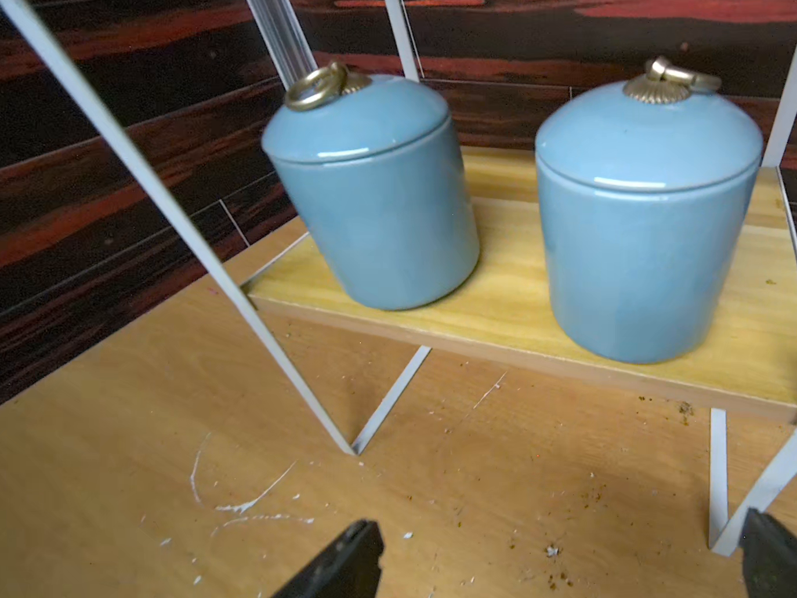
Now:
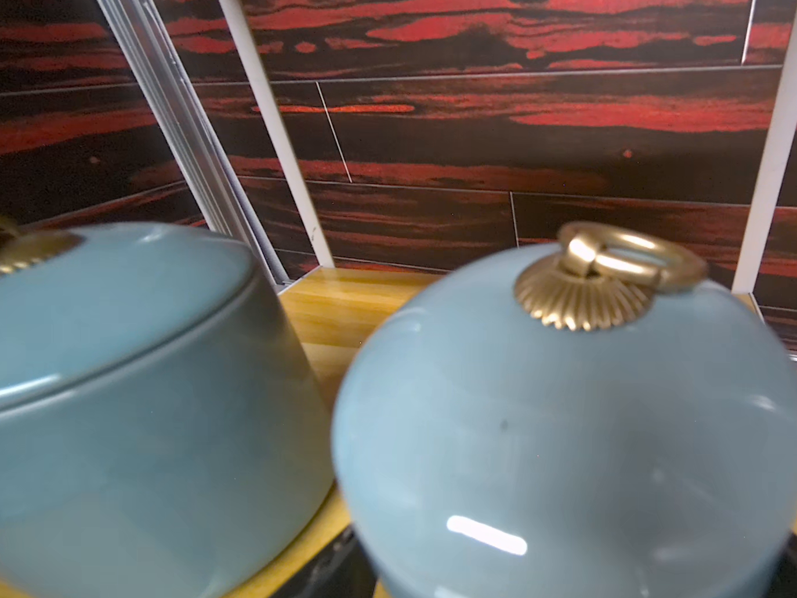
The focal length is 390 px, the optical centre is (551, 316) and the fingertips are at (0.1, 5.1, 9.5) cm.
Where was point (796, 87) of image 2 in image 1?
out of view
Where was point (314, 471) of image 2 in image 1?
[467, 250]
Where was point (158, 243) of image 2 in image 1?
[405, 86]
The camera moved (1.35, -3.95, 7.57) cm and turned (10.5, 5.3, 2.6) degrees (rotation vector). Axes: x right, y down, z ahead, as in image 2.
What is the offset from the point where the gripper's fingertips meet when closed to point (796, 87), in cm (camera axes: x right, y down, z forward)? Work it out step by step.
Same point in image 1: out of view, so can't triangulate
Estimated depth ≈ 17.5 cm
Right of the camera ≈ 11.0 cm
Down from the camera ≈ -9.6 cm
From the fingertips = (right, down, depth) - fingertips = (11.0, -9.6, 17.5) - (0.1, 5.1, 9.5) = (10.9, -14.7, 8.0) cm
Between the fingers? no
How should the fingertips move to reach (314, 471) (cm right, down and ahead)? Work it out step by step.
Same point in image 1: (467, 250)
Lens distortion: small, but non-square pixels can throw off triangulation
Estimated depth ≈ 12.2 cm
Right of the camera ≈ -7.5 cm
Down from the camera ≈ 4.6 cm
From the fingertips = (right, down, depth) - fingertips = (-7.5, 4.6, 12.2) - (0.1, 5.1, 9.5) = (-7.6, -0.5, 2.7) cm
Between the fingers? no
